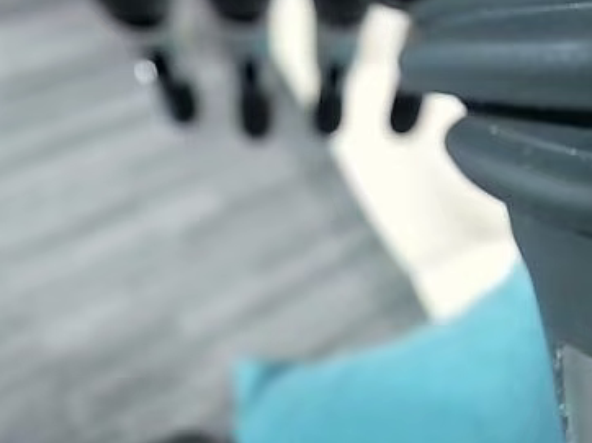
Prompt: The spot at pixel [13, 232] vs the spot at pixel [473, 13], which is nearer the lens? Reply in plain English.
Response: Closer: the spot at pixel [473, 13]

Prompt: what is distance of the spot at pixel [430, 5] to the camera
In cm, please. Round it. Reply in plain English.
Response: The camera is 7 cm from the spot at pixel [430, 5].

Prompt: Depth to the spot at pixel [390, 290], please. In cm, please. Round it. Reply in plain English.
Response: Looks like 67 cm.

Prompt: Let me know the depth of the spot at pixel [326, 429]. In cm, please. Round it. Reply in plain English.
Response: 44 cm, roughly.

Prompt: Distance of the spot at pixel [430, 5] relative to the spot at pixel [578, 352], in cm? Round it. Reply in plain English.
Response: I'd say 7 cm.

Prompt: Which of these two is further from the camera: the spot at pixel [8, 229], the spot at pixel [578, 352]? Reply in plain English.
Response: I'd go with the spot at pixel [8, 229].

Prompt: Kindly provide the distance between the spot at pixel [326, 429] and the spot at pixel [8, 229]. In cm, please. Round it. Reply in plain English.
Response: Looks like 45 cm.

